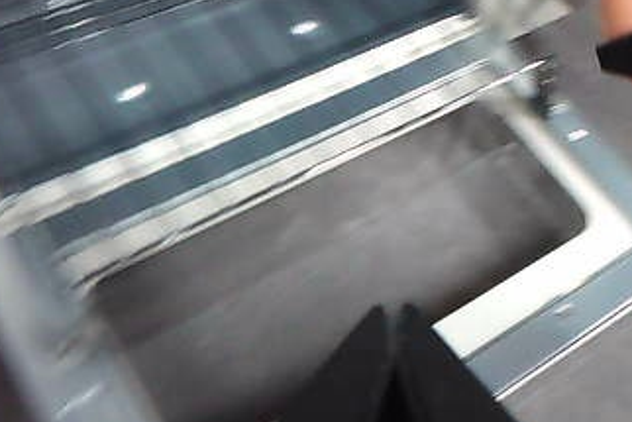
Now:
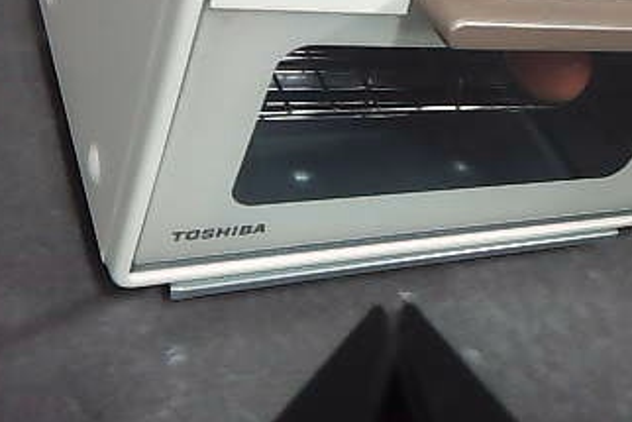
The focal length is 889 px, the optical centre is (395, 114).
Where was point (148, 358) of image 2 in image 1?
[16, 338]
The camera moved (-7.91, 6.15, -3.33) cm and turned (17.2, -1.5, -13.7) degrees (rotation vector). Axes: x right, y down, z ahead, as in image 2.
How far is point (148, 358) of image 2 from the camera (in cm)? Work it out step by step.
In image 1: (16, 338)
Lens distortion: small
Without the rotation = (16, 338) rotated by (-17.2, 1.5, 13.7) degrees = (-79, 537)
Disparity in x = -79 - 148 = -227 px
Pixels from centre = -79 - 395 = -474 px
Depth = (focal length × move right - pixels from centre × move ahead) / disparity = (889 × (-7.91) - (-474) × (-3.33)) / (-227) = (-7031.99 - 1578.42) / (-227) = -8610.41 / (-227) = 37.9 cm
